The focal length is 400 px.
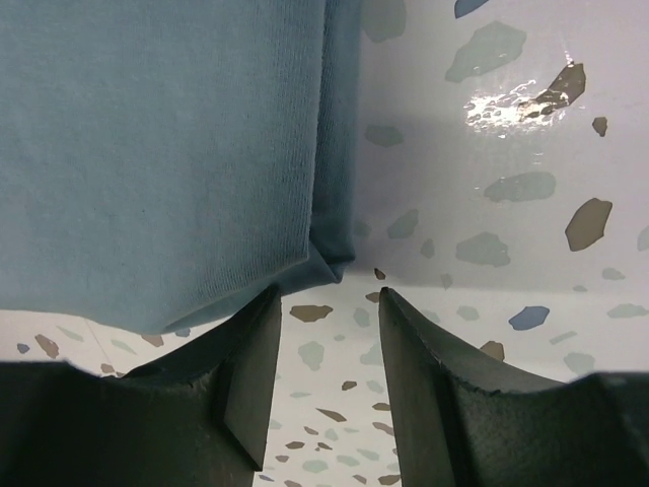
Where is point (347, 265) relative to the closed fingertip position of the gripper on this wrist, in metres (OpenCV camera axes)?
(0.007, -0.012, 0.004)

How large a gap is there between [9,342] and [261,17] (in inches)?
9.15

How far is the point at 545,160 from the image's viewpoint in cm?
12.0

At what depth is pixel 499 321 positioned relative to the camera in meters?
0.16

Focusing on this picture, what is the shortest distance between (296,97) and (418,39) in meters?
0.04

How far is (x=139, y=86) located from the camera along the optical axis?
12.7cm

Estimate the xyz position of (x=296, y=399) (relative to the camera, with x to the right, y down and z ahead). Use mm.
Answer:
(-20, 82, 217)

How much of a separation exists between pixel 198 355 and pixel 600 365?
16.9 cm

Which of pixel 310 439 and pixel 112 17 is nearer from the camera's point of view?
pixel 112 17

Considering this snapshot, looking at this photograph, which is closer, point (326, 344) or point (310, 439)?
point (326, 344)

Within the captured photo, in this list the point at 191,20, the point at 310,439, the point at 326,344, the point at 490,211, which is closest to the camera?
the point at 191,20

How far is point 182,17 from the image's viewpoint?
0.365 ft

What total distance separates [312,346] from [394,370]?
0.256ft

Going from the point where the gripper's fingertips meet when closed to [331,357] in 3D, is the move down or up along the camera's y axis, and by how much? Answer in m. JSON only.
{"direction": "down", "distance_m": 0.034}

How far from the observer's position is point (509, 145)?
0.389 feet

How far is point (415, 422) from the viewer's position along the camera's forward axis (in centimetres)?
8.7

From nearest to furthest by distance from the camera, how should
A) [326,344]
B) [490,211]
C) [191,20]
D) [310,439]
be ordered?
[191,20], [490,211], [326,344], [310,439]

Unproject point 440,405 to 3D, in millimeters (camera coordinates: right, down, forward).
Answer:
(18, 26, 67)

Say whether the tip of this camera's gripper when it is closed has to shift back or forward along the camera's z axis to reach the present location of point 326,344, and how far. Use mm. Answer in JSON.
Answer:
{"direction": "forward", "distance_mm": 36}

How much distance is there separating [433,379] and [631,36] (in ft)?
0.32

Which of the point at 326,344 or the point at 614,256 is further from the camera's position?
the point at 326,344

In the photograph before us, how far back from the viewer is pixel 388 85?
0.371 feet

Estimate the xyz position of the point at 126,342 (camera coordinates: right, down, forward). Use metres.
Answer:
(-0.108, 0.049, 0.208)

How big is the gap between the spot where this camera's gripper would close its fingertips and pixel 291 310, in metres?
0.03

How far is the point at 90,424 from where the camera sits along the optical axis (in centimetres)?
3.9

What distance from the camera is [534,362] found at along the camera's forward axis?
0.17 m
